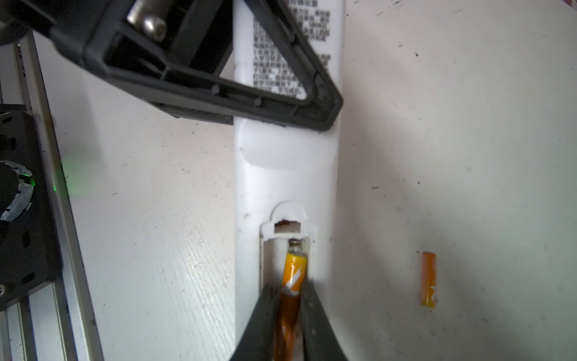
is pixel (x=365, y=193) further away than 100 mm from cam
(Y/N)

Y

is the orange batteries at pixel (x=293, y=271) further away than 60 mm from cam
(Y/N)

Y

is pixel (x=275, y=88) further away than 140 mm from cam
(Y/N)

N

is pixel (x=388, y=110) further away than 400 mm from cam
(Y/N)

N

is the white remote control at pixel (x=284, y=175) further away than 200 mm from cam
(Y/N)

N

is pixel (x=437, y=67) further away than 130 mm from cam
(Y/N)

Y

